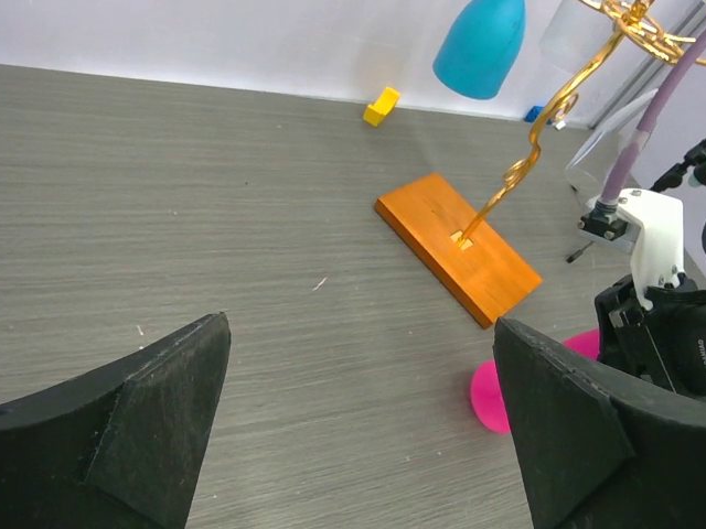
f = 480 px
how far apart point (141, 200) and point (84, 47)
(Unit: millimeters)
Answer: Around 235 millimeters.
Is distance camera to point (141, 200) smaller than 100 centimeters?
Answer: yes
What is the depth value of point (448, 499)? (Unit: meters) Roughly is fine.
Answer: Its depth is about 0.44 meters.
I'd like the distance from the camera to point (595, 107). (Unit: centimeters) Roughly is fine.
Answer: Looks like 93 centimeters.
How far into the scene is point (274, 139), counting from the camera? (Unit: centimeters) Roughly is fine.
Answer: The camera is 64 centimeters from point (274, 139).
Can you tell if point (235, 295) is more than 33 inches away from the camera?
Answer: no
